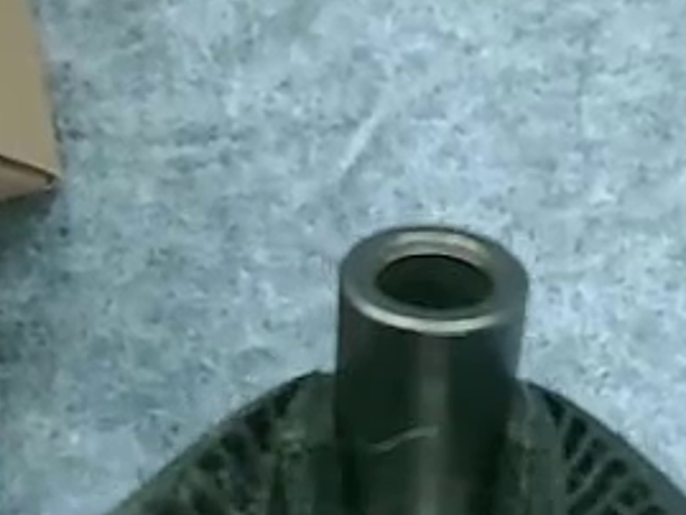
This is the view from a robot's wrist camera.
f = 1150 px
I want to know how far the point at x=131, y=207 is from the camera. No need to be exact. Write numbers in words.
Eighteen centimetres.
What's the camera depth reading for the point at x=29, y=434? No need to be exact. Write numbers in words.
Eighteen centimetres.
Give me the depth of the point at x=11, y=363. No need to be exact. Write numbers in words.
Eighteen centimetres.
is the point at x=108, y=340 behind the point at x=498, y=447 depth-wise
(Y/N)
Y.
